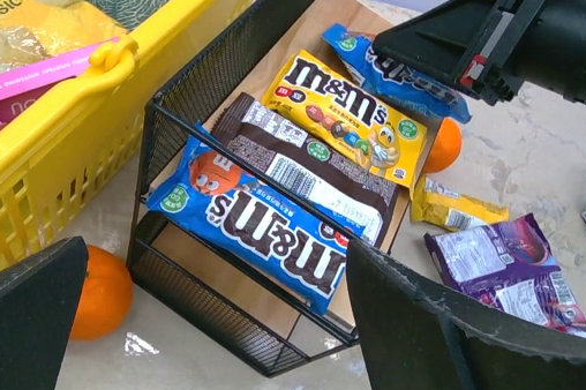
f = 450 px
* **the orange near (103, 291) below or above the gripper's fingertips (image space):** below
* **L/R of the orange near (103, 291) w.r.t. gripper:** left
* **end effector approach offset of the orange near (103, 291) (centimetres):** 8.0
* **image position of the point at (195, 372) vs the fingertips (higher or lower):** lower
